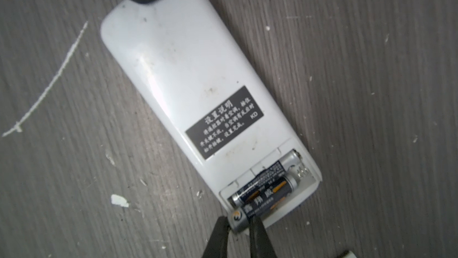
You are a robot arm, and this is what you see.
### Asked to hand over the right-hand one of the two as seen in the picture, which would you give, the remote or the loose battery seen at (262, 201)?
The loose battery.

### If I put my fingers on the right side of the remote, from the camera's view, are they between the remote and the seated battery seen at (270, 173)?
Yes.

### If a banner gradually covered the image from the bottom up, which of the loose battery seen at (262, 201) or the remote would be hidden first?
The loose battery.

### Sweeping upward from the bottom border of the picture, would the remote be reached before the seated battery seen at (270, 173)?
No.

